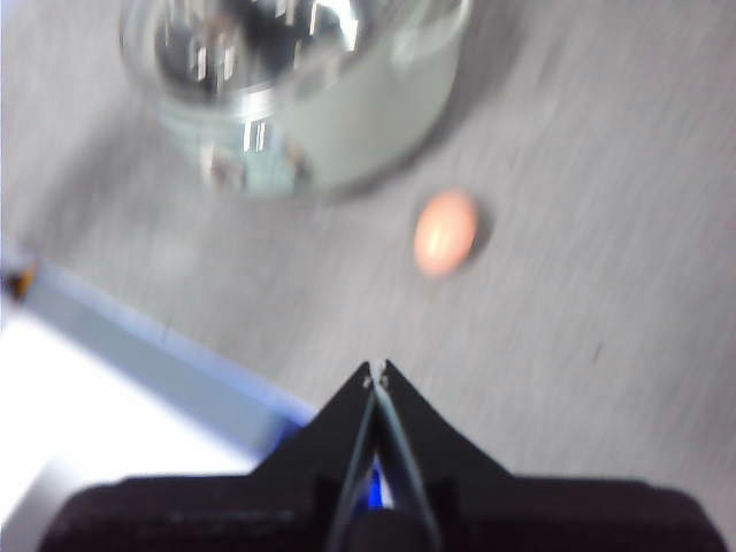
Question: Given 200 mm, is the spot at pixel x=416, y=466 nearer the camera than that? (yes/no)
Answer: yes

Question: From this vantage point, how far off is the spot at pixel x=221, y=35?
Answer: ~464 mm

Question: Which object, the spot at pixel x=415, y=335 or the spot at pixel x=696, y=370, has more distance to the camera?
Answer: the spot at pixel x=415, y=335

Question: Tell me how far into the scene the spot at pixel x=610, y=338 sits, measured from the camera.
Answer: ~346 mm

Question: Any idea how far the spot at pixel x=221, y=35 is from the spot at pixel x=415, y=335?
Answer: ~317 mm

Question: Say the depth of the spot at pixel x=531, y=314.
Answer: ~368 mm

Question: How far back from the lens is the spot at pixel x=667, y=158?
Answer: ~376 mm

